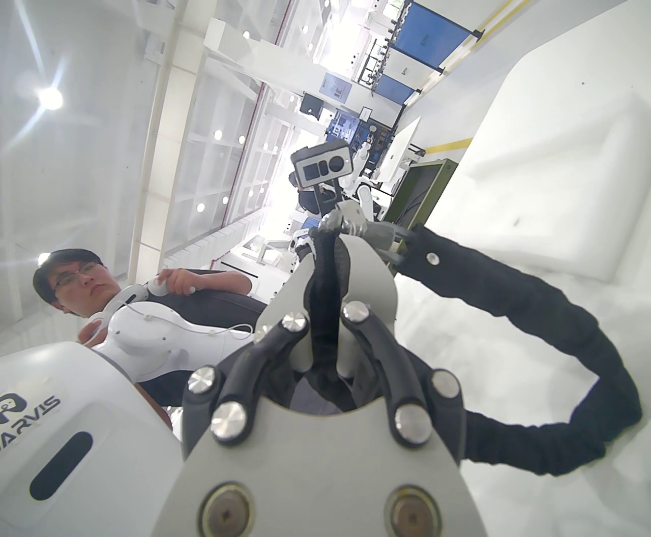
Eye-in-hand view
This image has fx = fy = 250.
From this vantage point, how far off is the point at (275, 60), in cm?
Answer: I'd say 415 cm.
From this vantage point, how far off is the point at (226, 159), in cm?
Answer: I'd say 532 cm.
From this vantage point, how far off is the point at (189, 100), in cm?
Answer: I'd say 359 cm.
